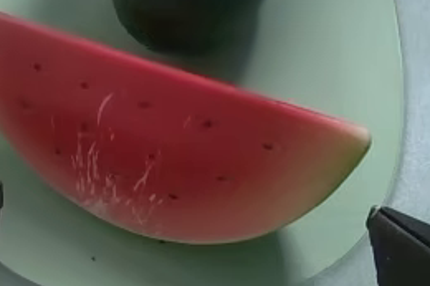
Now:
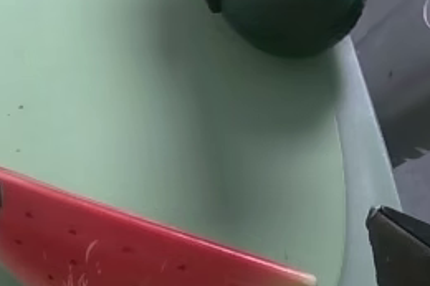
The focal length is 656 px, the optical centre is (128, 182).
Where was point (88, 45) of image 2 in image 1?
out of view
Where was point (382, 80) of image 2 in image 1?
out of view
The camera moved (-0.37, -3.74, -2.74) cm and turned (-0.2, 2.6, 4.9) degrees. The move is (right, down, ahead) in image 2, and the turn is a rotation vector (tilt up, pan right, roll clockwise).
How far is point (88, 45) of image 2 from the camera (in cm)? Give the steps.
Match in image 1: out of view, so can't triangulate
Depth ≈ 29.0 cm
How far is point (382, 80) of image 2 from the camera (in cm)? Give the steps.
Match in image 1: out of view, so can't triangulate
Depth ≈ 52.9 cm
